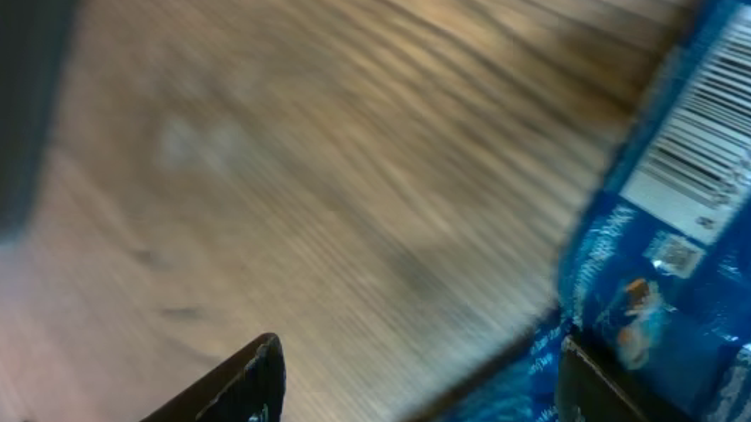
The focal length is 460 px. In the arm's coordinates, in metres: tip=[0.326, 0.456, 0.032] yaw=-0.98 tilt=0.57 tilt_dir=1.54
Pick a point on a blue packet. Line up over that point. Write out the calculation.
Blue packet: pixel (716, 274)
Where the gripper would land: (483, 302)
Offset right in the image ≈ 0.052 m
Offset up in the image ≈ 0.022 m
Image right, in the arm's axes = (cos(yaw), sin(yaw)) = (cos(-0.98), sin(-0.98)) = (0.557, -0.830)
Image up, in the arm's axes = (-sin(yaw), cos(yaw)) = (0.830, 0.557)
Move = offset right × image right + offset up × image up = 0.052 × (0.557, -0.830) + 0.022 × (0.830, 0.557) = (0.047, -0.031) m
Target = tip + move = (0.326, 0.456) + (0.047, -0.031) = (0.373, 0.425) m
Length of the move = √(0.047² + (-0.031)²) = 0.056 m
Lined up before the move (within 0.02 m)? 0.056 ≥ 0.02, so no
